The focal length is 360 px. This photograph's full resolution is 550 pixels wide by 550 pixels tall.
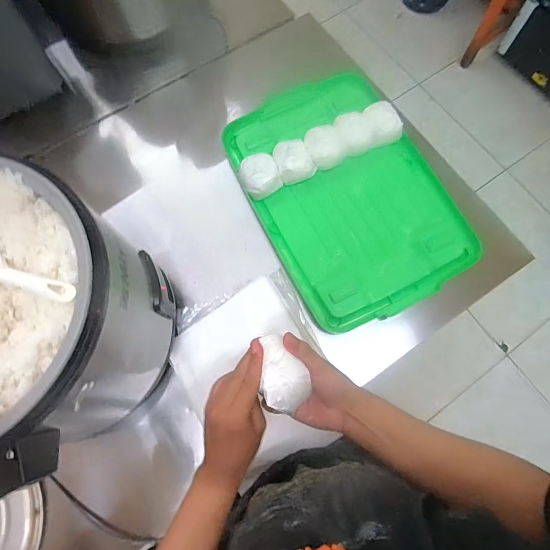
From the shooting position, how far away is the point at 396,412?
43.0cm

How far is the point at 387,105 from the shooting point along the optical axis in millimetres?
792

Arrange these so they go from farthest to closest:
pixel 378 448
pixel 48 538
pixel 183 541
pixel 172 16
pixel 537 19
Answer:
1. pixel 537 19
2. pixel 172 16
3. pixel 48 538
4. pixel 378 448
5. pixel 183 541

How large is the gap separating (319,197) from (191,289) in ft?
1.110

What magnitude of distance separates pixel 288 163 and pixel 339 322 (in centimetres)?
33.6

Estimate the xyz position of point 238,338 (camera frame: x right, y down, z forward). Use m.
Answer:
(-0.072, 0.126, 0.720)

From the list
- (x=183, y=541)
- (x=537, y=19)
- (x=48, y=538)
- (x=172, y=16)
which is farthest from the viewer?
(x=537, y=19)

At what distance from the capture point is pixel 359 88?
2.814 feet

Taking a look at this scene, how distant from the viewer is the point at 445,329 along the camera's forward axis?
1428 mm

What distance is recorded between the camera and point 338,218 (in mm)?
776

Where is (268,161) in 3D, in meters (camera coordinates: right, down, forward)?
(-0.012, -0.238, 0.761)

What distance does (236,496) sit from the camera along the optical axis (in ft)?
1.343

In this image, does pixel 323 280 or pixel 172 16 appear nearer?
pixel 323 280

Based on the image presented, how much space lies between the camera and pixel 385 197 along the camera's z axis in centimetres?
78.4

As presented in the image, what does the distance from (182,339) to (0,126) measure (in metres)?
0.608

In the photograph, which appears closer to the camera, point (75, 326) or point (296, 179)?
point (75, 326)

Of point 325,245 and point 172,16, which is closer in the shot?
point 325,245

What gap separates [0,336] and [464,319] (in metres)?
1.496

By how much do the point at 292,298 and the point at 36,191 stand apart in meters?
0.446

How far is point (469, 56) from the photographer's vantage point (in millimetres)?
2167

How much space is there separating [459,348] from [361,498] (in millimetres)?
1250

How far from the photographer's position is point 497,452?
1.273 ft

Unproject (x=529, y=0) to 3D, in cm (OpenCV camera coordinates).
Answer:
(129.6, -139.6, 181.7)
